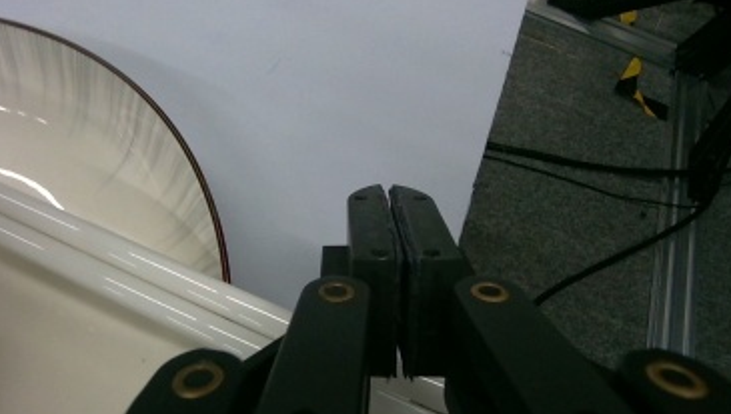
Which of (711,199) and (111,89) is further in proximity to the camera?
(711,199)

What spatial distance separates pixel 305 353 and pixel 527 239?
0.895m

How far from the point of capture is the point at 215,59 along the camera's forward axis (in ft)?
0.521

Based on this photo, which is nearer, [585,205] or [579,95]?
[585,205]

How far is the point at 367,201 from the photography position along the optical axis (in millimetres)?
101

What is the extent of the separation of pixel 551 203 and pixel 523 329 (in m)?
0.938

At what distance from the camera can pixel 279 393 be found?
0.168 feet

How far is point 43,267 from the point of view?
11.7 centimetres

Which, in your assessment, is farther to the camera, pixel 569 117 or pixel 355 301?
pixel 569 117

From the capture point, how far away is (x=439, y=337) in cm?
7.9

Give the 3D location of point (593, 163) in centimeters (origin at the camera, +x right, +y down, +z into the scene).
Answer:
(50.4, -9.8, 97.6)

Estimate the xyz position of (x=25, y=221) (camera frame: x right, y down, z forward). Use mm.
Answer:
(-94, 4, 116)

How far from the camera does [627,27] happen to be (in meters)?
1.138

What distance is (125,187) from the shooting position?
0.426 feet

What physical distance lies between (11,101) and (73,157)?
0.089ft

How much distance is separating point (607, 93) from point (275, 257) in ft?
3.714

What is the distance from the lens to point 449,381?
0.078 m

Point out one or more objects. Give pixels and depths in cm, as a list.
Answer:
- plate [77,157]: 13.1 cm
